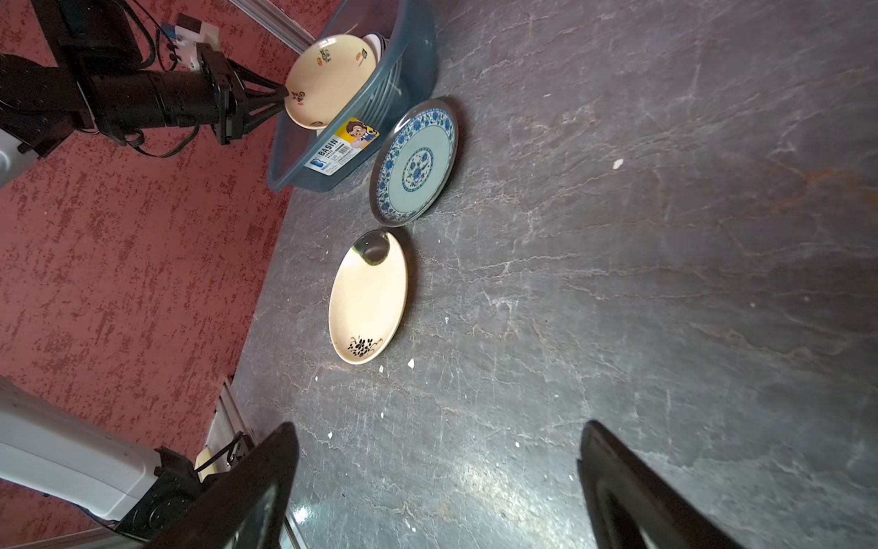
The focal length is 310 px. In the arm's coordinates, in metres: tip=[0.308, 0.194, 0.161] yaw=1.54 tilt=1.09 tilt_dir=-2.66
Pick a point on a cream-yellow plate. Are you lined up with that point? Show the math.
Cream-yellow plate: at (367, 302)
Spot straight below the gripper: (592, 425)
Gap right in the picture ≈ -0.238 m
Gap up in the picture ≈ 0.127 m
Picture right, in the arm's axes = (cos(yaw), sin(yaw)) = (cos(1.54), sin(1.54)) = (0.031, 1.000)
Picture up, in the arm's axes = (-sin(yaw), cos(yaw)) = (-1.000, 0.031)
Move = gap right · picture right + gap up · picture up = -0.238 · (0.031, 1.000) + 0.127 · (-1.000, 0.031) = (-0.134, -0.234) m
Target = tip + move = (0.308, 0.194) + (-0.134, -0.234) = (0.174, -0.040) m
Distance to move = √((-0.134)² + (-0.234)²) = 0.270 m
Lined up (within 0.02 m)? 0.270 ≥ 0.02, so no
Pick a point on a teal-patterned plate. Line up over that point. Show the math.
Teal-patterned plate: at (416, 155)
Spot straight below the gripper: (592, 425)
Gap right in the picture ≈ -0.147 m
Gap up in the picture ≈ 0.286 m
Picture right, in the arm's axes = (cos(yaw), sin(yaw)) = (cos(1.54), sin(1.54)) = (0.031, 1.000)
Picture up, in the arm's axes = (-sin(yaw), cos(yaw)) = (-1.000, 0.031)
Move = gap right · picture right + gap up · picture up = -0.147 · (0.031, 1.000) + 0.286 · (-1.000, 0.031) = (-0.291, -0.138) m
Target = tip + move = (0.308, 0.194) + (-0.291, -0.138) = (0.017, 0.056) m
Distance to move = √((-0.291)² + (-0.138)²) = 0.322 m
Already lined up (within 0.02 m)? 0.322 ≥ 0.02, so no
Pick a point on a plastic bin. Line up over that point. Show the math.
Plastic bin: at (400, 19)
Spot straight below the gripper: (592, 425)
Gap right in the picture ≈ -0.086 m
Gap up in the picture ≈ 0.366 m
Picture right, in the arm's axes = (cos(yaw), sin(yaw)) = (cos(1.54), sin(1.54)) = (0.031, 1.000)
Picture up, in the arm's axes = (-sin(yaw), cos(yaw)) = (-1.000, 0.031)
Move = gap right · picture right + gap up · picture up = -0.086 · (0.031, 1.000) + 0.366 · (-1.000, 0.031) = (-0.369, -0.075) m
Target = tip + move = (0.308, 0.194) + (-0.369, -0.075) = (-0.061, 0.119) m
Distance to move = √((-0.369)² + (-0.075)²) = 0.377 m
Already lined up (within 0.02 m)? 0.377 ≥ 0.02, so no
